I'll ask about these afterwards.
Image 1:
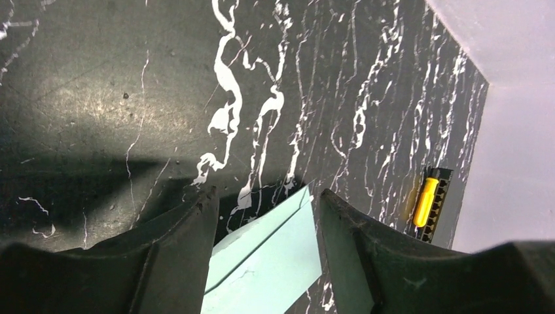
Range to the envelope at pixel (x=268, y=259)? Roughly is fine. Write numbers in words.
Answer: two hundred forty millimetres
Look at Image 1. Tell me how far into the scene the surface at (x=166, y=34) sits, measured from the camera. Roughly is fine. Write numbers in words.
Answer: one hundred fifty-three millimetres
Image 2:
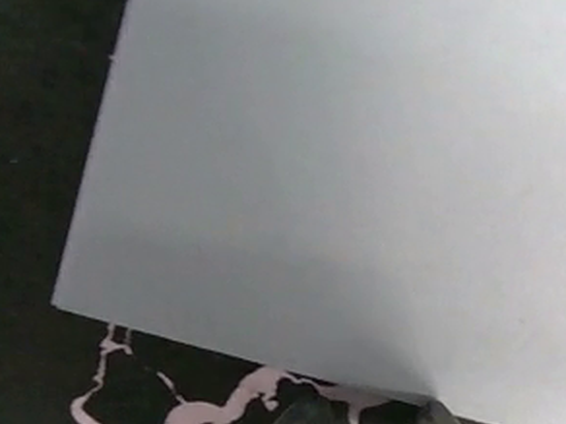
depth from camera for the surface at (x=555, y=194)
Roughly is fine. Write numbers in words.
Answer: one hundred twenty-six millimetres
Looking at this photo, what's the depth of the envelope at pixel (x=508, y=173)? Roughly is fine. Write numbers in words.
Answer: one hundred twenty-five millimetres
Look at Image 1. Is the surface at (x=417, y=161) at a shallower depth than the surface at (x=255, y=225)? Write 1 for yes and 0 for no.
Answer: 0
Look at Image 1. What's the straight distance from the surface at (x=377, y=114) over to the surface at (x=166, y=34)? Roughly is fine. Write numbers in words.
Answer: two hundred forty-seven millimetres
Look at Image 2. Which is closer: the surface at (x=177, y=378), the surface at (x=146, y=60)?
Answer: the surface at (x=146, y=60)
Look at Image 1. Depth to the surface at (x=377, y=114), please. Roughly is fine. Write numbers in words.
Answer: three hundred twenty-four millimetres
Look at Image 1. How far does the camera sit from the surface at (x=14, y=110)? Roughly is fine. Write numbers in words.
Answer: one hundred seventeen millimetres
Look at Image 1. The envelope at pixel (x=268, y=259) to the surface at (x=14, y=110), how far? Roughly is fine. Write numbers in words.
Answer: one hundred ninety-three millimetres
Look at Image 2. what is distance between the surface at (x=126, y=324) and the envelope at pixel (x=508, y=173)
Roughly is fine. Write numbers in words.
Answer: sixty-five millimetres
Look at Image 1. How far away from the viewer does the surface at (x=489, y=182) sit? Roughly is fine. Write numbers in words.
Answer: six hundred seventy-eight millimetres
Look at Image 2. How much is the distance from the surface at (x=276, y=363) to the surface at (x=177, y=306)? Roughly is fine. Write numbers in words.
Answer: nineteen millimetres
